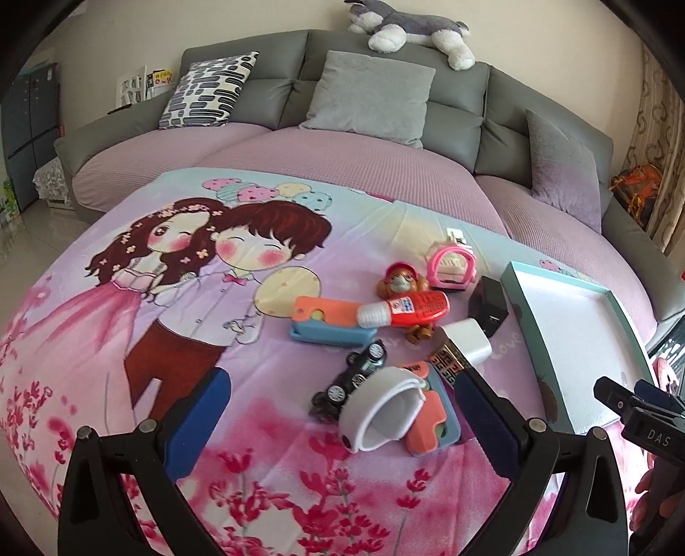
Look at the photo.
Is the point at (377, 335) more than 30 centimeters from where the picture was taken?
No.
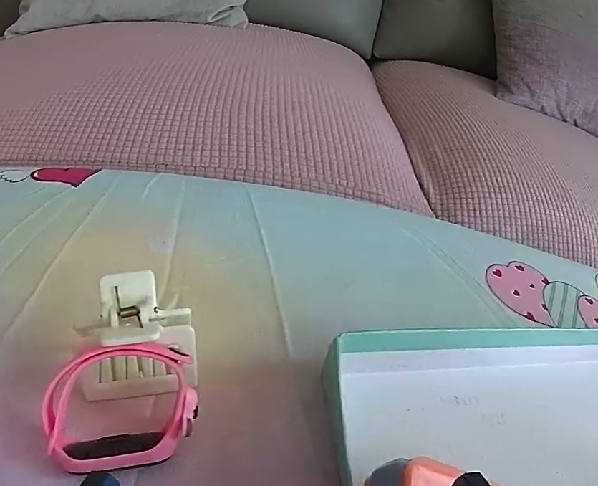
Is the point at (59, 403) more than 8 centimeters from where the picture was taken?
Yes.
